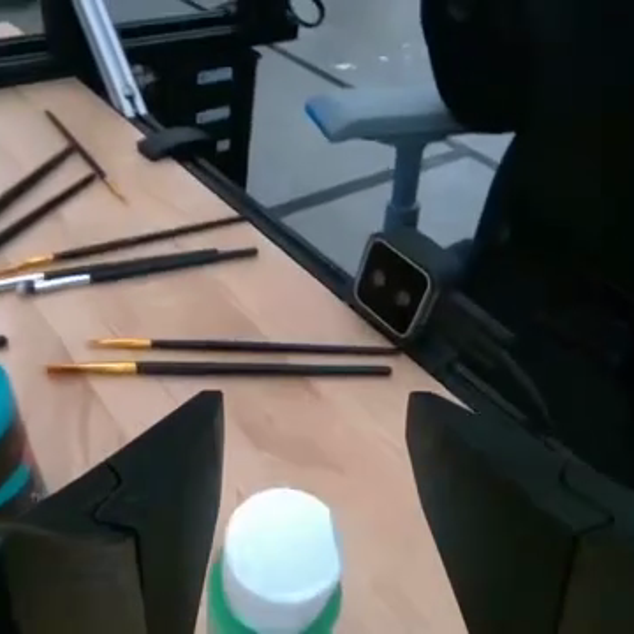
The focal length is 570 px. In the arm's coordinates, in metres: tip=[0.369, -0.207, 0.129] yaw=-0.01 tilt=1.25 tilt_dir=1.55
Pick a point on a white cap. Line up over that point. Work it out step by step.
White cap: at (280, 538)
Going straight down, the gripper lands at: (305, 509)
Offset right in the image ≈ -0.006 m
Offset up in the image ≈ -0.006 m
Image right, in the arm's axes = (cos(yaw), sin(yaw)) = (cos(-0.01), sin(-0.01)) = (1.000, -0.010)
Image up, in the arm's axes = (-sin(yaw), cos(yaw)) = (0.010, 1.000)
Move = offset right · image right + offset up · image up = -0.006 · (1.000, -0.010) + (-0.006) · (0.010, 1.000) = (-0.006, -0.006) m
New position = tip + move = (0.369, -0.207) + (-0.006, -0.006) = (0.363, -0.213) m
Length of the move = √((-0.006)² + (-0.006)²) = 0.008 m
Already lined up (within 0.02 m)? 0.008 < 0.02, so yes
